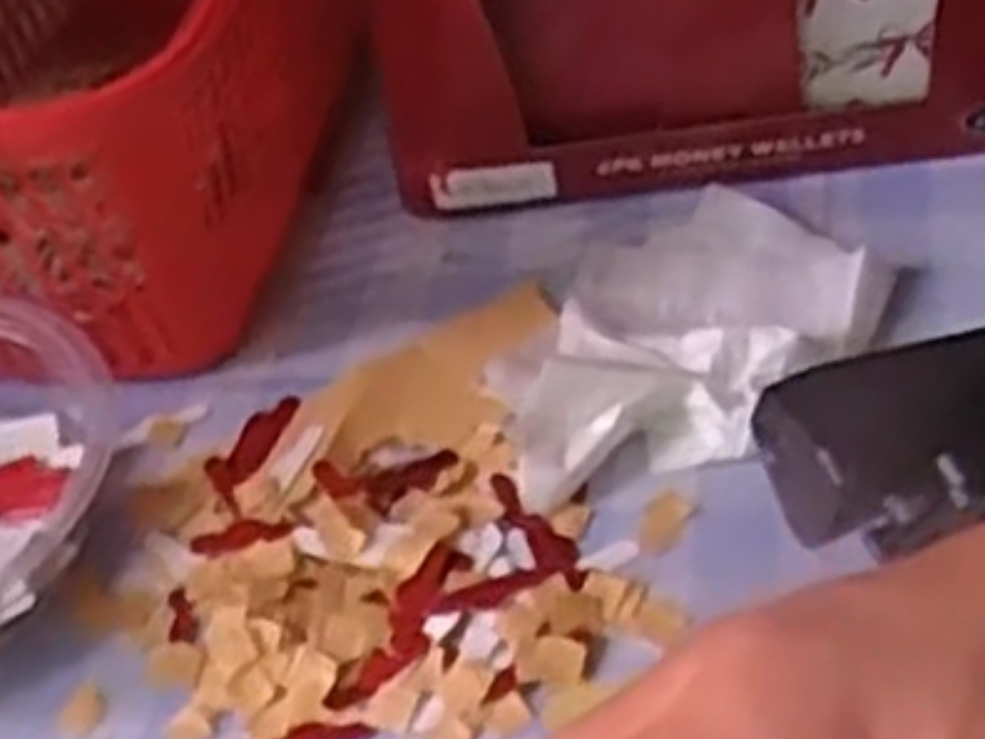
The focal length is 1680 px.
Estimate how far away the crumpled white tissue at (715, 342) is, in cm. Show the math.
Opposite edges: (528, 505), (826, 234)
True size: about 10.8 cm
Apparent size = sqrt((826 - 528)^2 + (505 - 234)^2) = 403 px
Depth = focal length * true size / apparent size = 1680 * 10.8 / 403 = 45.0 cm
